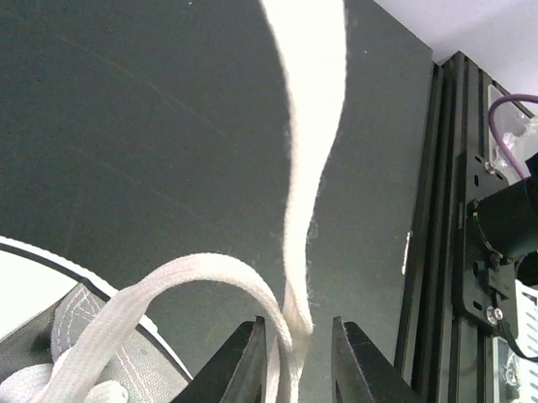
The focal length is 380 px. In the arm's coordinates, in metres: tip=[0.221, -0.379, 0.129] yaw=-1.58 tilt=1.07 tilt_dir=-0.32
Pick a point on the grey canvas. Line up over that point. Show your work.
Grey canvas: pixel (69, 326)
Spot straight below the gripper: (177, 386)
Gap right in the picture ≈ -0.054 m
Gap up in the picture ≈ 0.014 m
Picture right, in the arm's axes = (cos(yaw), sin(yaw)) = (cos(-1.58), sin(-1.58)) = (-0.009, -1.000)
Picture up, in the arm's axes = (-sin(yaw), cos(yaw)) = (1.000, -0.009)
Move = gap right * picture right + gap up * picture up = -0.054 * (-0.009, -1.000) + 0.014 * (1.000, -0.009) = (0.014, 0.054) m
New position = tip + move = (0.221, -0.379) + (0.014, 0.054) = (0.235, -0.325) m
Distance to move = sqrt(0.014^2 + 0.054^2) = 0.056 m
Lined up before moving (within 0.02 m)? 0.056 >= 0.02, so no
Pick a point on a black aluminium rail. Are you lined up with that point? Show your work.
Black aluminium rail: pixel (441, 227)
Spot straight below the gripper: (177, 386)
Gap right in the picture ≈ 0.216 m
Gap up in the picture ≈ 0.147 m
Picture right, in the arm's axes = (cos(yaw), sin(yaw)) = (cos(-1.58), sin(-1.58)) = (-0.009, -1.000)
Picture up, in the arm's axes = (-sin(yaw), cos(yaw)) = (1.000, -0.009)
Move = gap right * picture right + gap up * picture up = 0.216 * (-0.009, -1.000) + 0.147 * (1.000, -0.009) = (0.145, -0.217) m
New position = tip + move = (0.221, -0.379) + (0.145, -0.217) = (0.366, -0.596) m
Distance to move = sqrt(0.145^2 + (-0.217)^2) = 0.261 m
Lined up (within 0.02 m)? 0.261 >= 0.02, so no
